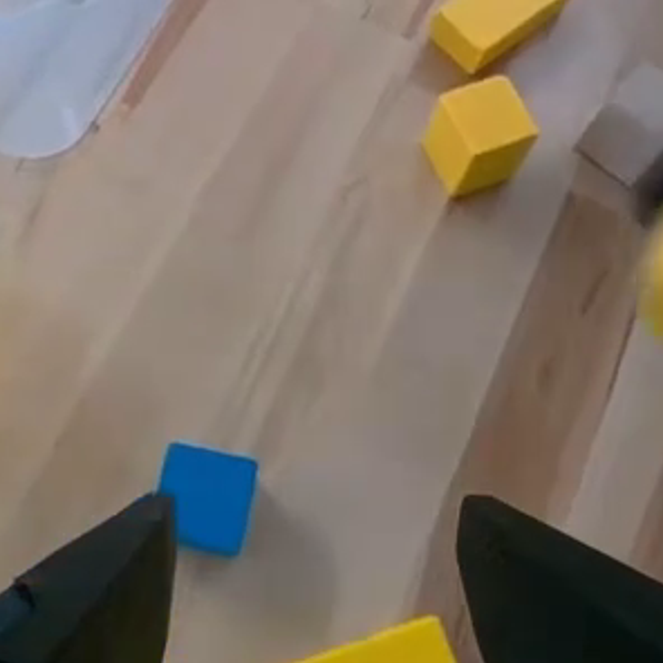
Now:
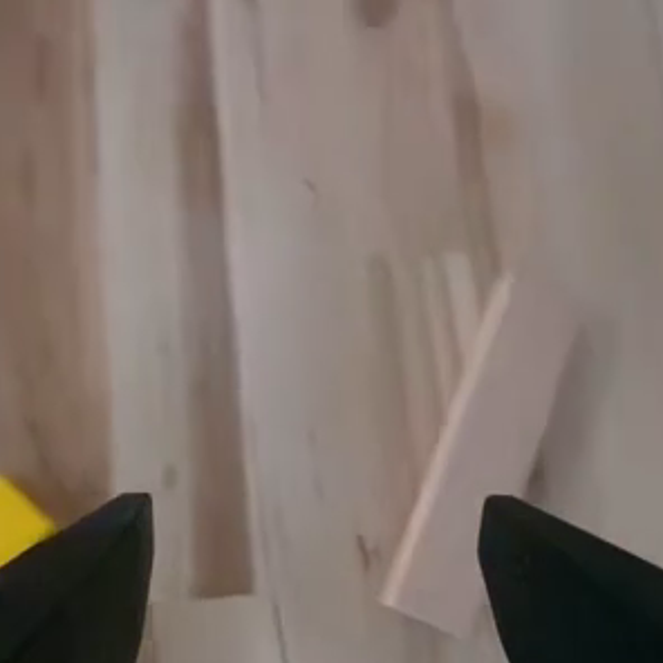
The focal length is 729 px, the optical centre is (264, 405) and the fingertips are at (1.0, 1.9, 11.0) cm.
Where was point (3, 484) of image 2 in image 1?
[442, 630]
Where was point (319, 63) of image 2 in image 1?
out of view
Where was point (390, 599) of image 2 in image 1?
out of view
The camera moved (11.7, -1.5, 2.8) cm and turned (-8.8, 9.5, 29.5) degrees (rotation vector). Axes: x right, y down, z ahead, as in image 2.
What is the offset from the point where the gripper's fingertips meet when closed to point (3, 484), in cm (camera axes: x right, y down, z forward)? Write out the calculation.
Match in image 1: (442, 630)
Lens distortion: small
With the camera's turn undone = (442, 630) rotated by (8.8, -9.5, -29.5) degrees = (374, 432)
Shift in x = 374 - 3 = 371 px
Pixels from centre = 374 - 264 = 110 px
Depth = (focal length × move right - pixels from centre × move ahead) / shift = (729 × 11.7 - 110 × 2.8) / 371 = (8529.3 - 308) / 371 = 8221.3 / 371 = 22.2 cm
Right of the camera = (x - centre x) × depth / focal length = (3 - 264) × 22.2 / 729 = -7.9 cm
Down from the camera = (y - centre y) × depth / focal length = (484 - 405) × 22.2 / 729 = 2.4 cm
From the fingertips = (right, down, depth) - fingertips = (-7.9, 2.4, 22.2) - (1.0, 1.9, 11.0) = (-8.9, 0.5, 11.2) cm
Between the fingers? no
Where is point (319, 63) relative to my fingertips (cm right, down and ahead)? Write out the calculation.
Match in image 1: out of view, so can't triangulate
Depth by eye ≈ 27.4 cm
Right of the camera = (x - centre x) × depth / focal length = (319 - 264) × 27.4 / 729 = 2.1 cm
Down from the camera = (y - centre y) × depth / focal length = (63 - 405) × 27.4 / 729 = -12.9 cm
From the fingertips = (right, down, depth) - fingertips = (2.1, -12.9, 27.4) - (1.0, 1.9, 11.0) = (1.1, -14.8, 16.4) cm
Between the fingers? no
